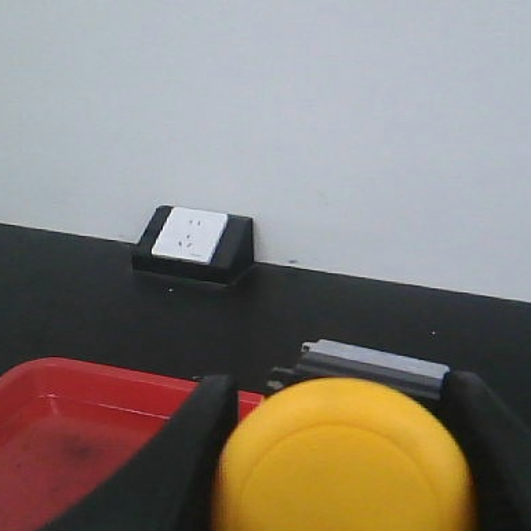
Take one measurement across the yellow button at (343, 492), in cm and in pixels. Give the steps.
Physical size ≈ 3.7 cm
Opposite edges: (215, 492), (472, 492)
Apparent size = 472 - 215 = 257 px
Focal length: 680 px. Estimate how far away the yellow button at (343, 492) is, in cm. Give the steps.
Depth = focal length · physical size / apparent size = 680 · 3.7 / 257 = 9.8 cm
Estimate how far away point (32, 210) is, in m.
1.075
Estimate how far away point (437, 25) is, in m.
0.812
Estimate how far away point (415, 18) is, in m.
0.815
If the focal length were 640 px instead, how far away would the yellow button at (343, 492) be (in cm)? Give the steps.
Depth = focal length · physical size / apparent size = 640 · 3.7 / 257 = 9.2 cm
